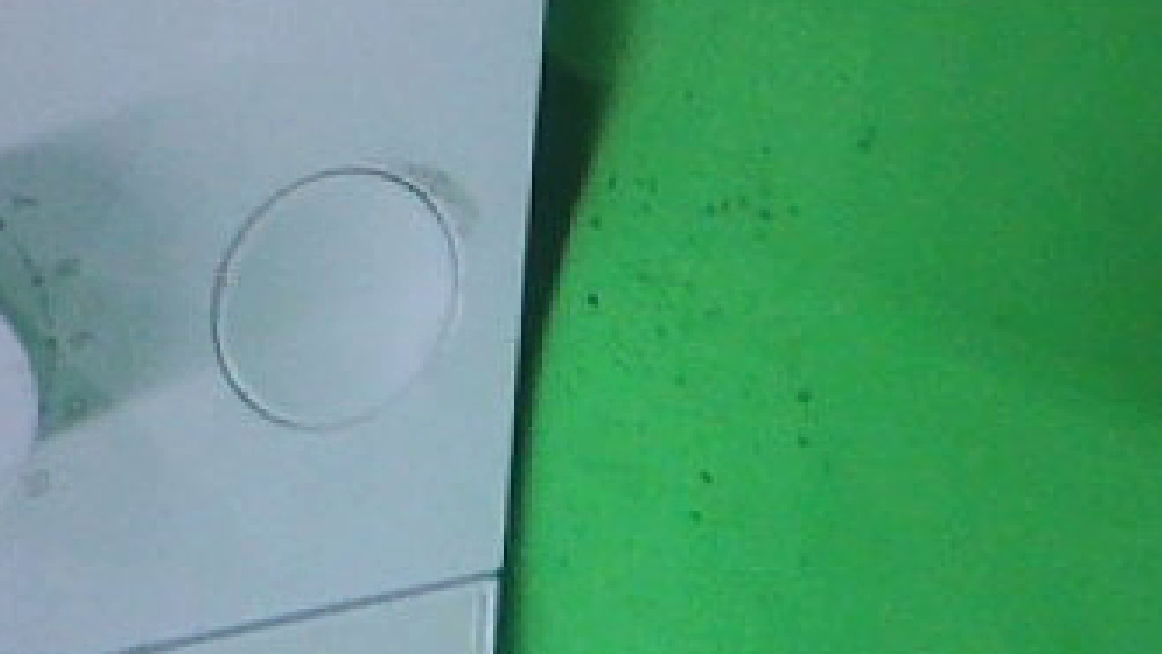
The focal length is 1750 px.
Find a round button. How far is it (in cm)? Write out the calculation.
Pixel: (337, 302)
Opposite edges: (337, 173), (337, 424)
Size in pixels = 424 - 173 = 251 px
Physical size: about 3.4 cm
Distance = focal length * physical size / size in pixels = 1750 * 3.4 / 251 = 23.7 cm
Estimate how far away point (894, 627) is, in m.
0.193
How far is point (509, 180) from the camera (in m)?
0.226
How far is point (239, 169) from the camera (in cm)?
21.0
